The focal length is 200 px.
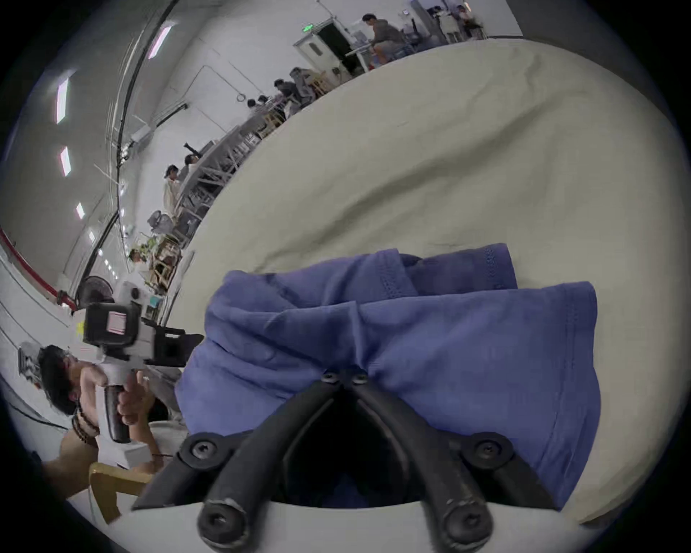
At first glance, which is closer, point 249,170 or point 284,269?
point 284,269

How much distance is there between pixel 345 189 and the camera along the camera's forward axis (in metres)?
0.204

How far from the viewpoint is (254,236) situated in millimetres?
299

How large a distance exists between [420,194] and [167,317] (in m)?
0.843

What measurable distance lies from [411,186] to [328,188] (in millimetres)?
110

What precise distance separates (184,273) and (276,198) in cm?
55.0

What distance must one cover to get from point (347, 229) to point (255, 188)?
1.333 feet

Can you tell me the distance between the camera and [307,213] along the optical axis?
8.97 inches

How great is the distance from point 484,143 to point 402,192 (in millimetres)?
93

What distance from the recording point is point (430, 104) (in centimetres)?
20.5

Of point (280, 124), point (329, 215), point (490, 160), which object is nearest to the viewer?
point (490, 160)

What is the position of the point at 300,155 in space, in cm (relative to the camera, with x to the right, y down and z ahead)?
(-9.4, -25.3, 37.4)

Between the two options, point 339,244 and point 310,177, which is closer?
point 339,244

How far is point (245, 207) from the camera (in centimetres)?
42.4

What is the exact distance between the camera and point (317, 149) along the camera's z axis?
1.085 feet

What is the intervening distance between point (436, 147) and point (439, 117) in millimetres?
75

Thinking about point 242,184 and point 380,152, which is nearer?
point 380,152

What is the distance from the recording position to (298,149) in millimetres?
415

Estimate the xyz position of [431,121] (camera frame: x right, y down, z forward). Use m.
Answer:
(0.103, -0.185, 0.184)

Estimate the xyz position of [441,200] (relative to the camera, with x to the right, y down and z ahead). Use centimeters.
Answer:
(7.2, -5.7, 13.6)

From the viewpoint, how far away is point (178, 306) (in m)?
0.477

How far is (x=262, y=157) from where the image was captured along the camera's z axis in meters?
0.687

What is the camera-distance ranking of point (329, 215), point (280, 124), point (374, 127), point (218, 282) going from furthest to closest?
point (280, 124), point (218, 282), point (374, 127), point (329, 215)
